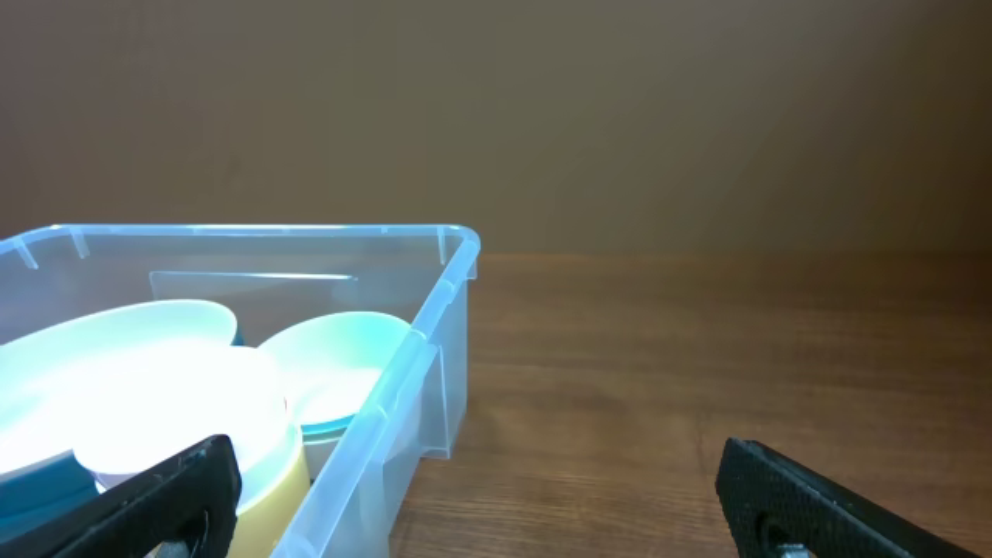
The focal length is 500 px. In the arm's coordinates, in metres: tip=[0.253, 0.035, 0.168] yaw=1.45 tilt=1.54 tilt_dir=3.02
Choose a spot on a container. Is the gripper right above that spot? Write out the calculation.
Container: pixel (287, 273)
Where the gripper would land: below the image
Error right in the image ≈ -0.165 m
Error up in the image ≈ 0.280 m
Image right, in the arm's axes = (cos(yaw), sin(yaw)) = (cos(1.45), sin(1.45)) = (0.121, 0.993)
Image up, in the arm's axes = (-sin(yaw), cos(yaw)) = (-0.993, 0.121)
Move = error right · image right + error up · image up = -0.165 · (0.121, 0.993) + 0.280 · (-0.993, 0.121) = (-0.298, -0.130) m
Target = tip + move = (0.253, 0.035) + (-0.298, -0.130) = (-0.045, -0.095) m
Distance to move = √((-0.298)² + (-0.130)²) = 0.325 m
Lined up (within 0.02 m)? 0.325 ≥ 0.02, so no
